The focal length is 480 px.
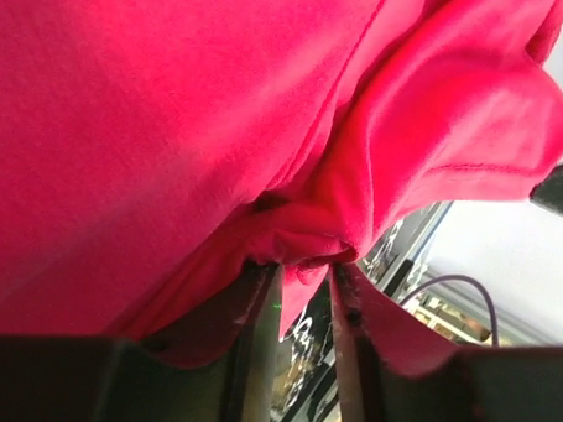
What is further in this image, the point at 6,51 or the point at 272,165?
the point at 272,165

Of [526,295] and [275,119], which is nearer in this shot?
[275,119]

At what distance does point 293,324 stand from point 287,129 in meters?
0.157

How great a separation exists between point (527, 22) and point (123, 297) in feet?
0.587

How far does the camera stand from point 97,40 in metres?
0.066

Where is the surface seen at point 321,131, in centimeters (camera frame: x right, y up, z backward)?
(1.1, 2.1, -12.7)

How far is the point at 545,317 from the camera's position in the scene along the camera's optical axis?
2.374 ft

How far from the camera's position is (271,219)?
5.04 inches

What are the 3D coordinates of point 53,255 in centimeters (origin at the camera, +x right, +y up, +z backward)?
(-3.6, -0.7, -7.8)

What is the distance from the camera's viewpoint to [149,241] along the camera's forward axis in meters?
0.097

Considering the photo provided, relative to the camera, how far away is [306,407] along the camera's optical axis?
0.436 m

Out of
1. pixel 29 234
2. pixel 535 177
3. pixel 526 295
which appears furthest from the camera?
pixel 526 295

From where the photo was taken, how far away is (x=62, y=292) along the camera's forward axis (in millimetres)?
86

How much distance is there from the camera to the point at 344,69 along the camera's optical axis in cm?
12.2

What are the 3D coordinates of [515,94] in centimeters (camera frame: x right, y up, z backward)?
(8.9, 4.4, -17.6)

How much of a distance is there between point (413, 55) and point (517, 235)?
613mm

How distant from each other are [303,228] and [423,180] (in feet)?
0.227

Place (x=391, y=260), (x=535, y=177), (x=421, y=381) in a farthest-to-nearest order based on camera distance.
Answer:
1. (x=391, y=260)
2. (x=535, y=177)
3. (x=421, y=381)

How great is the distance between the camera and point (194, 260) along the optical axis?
118mm

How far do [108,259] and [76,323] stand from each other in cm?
1.4

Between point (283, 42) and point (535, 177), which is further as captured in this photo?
point (535, 177)

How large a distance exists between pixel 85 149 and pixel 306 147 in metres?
0.062

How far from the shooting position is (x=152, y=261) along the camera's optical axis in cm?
10.2
